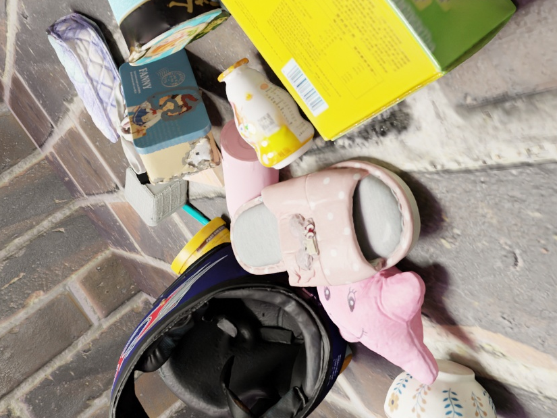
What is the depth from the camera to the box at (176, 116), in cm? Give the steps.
Edge pixels: (150, 62), (186, 175)
Real size parallel to the image plane ≈ 13.7 cm
Size in the image = √((186 − 150)² + (175 − 62)²) = 119 px
Focal length ≈ 620 px
Distance = focal length × real size ÷ size in the image = 620 × 13.7 ÷ 119 = 71.4 cm
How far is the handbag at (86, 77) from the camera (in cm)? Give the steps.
Edge pixels: (55, 22), (118, 140)
Real size parallel to the image plane ≈ 21.8 cm
Size in the image = √((118 − 55)² + (140 − 22)²) = 134 px
Distance = focal length × real size ÷ size in the image = 620 × 21.8 ÷ 134 = 100.9 cm
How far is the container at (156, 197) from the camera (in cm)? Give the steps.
Edge pixels: (124, 195), (188, 195)
Real size parallel to the image plane ≈ 11.3 cm
Size in the image = 188 − 124 = 64 px
Distance = focal length × real size ÷ size in the image = 620 × 11.3 ÷ 64 = 109.5 cm
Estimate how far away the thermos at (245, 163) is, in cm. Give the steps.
Edge pixels: (226, 123), (275, 183)
Real size parallel to the image plane ≈ 9.5 cm
Size in the image = √((275 − 226)² + (183 − 123)²) = 77 px
Distance = focal length × real size ÷ size in the image = 620 × 9.5 ÷ 77 = 76.5 cm
